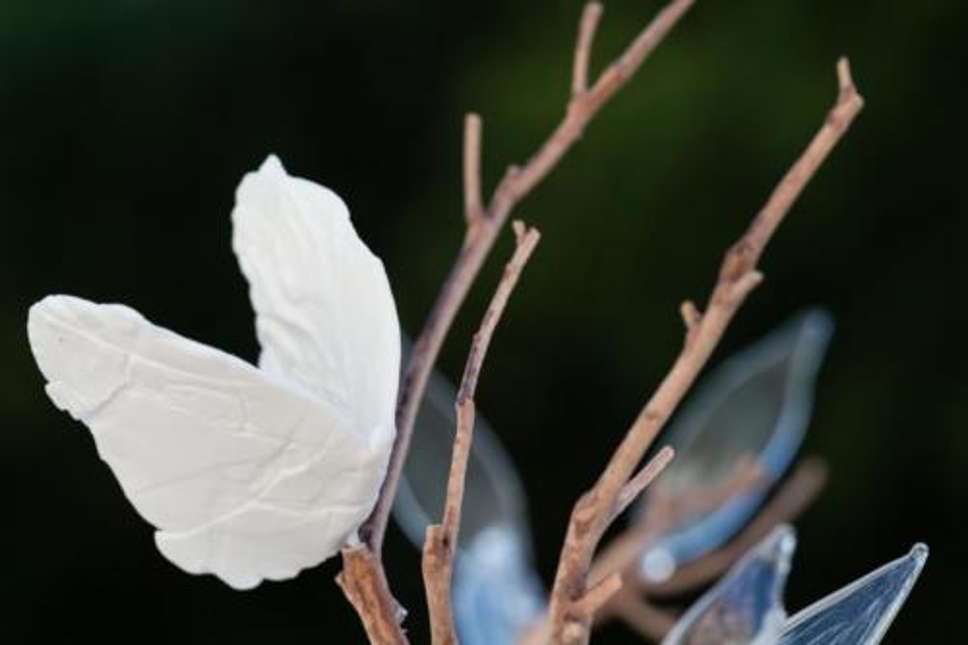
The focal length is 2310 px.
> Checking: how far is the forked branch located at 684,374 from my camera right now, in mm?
265 mm
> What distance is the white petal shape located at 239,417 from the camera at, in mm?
256 mm
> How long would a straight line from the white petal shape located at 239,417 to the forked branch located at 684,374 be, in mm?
51 mm
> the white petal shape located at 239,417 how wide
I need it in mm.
45 mm
